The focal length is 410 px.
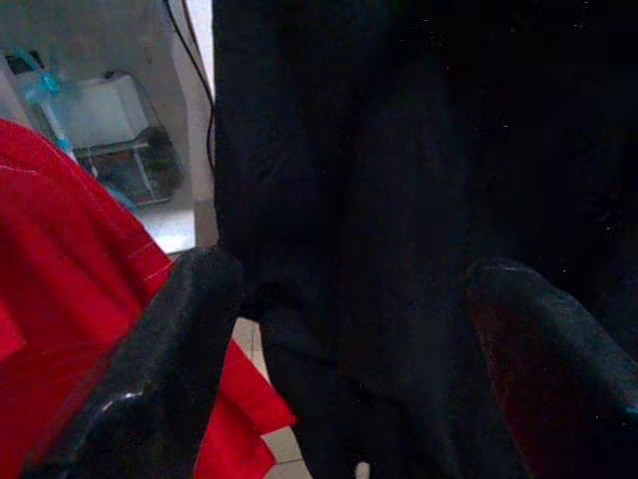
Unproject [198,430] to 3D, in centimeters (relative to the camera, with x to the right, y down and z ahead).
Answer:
(-2.3, 3.4, 7.4)

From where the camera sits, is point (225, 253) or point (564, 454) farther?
point (225, 253)

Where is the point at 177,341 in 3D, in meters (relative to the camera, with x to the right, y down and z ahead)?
(-0.023, 0.016, 0.064)

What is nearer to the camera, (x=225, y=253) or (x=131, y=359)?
(x=131, y=359)

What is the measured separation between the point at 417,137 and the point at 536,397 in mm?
109

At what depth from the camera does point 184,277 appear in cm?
7.8

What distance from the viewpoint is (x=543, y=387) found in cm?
7.0

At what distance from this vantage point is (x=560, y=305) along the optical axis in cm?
7.2

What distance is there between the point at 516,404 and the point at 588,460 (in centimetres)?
1.7

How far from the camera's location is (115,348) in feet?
0.206

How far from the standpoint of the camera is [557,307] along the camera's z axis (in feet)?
0.235

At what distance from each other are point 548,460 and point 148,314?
0.239 ft

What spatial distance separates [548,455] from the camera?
0.070 meters

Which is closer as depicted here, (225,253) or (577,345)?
(577,345)

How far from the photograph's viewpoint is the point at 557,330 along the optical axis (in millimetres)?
68

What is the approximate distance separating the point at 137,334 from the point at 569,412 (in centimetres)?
6.9

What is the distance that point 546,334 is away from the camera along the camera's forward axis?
0.069 meters

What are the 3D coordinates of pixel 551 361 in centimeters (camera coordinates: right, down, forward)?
(3.8, 2.0, 6.8)

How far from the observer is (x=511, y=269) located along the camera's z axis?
3.41 inches
